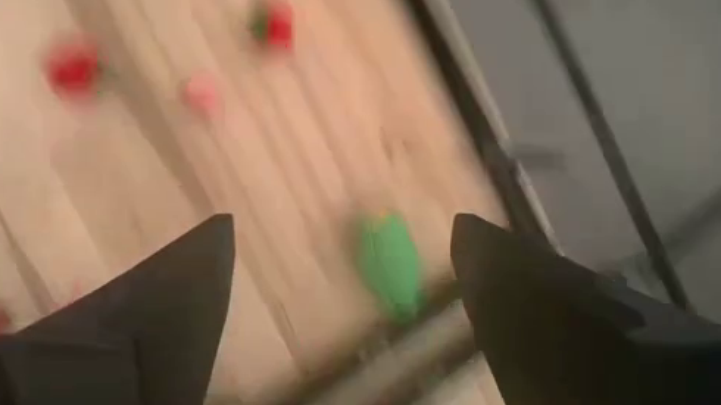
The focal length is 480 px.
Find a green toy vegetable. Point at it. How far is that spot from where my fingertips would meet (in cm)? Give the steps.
Where the fingertips would meet: at (352, 229), depth ≈ 10.9 cm
Green toy vegetable: at (389, 259), depth ≈ 43.8 cm
Ahead = object depth − fingertip depth = 43.8 − 10.9 = 32.9 cm
Right of the fingertips ≈ 6.6 cm
Down from the fingertips ≈ 8.4 cm
Straight-line distance = √(ahead² + right² + down²) = √(32.9² + 6.6² + 8.4²) = 34.6 cm
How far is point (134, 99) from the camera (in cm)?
37.9
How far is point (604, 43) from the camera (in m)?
1.474
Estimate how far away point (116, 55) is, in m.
0.377
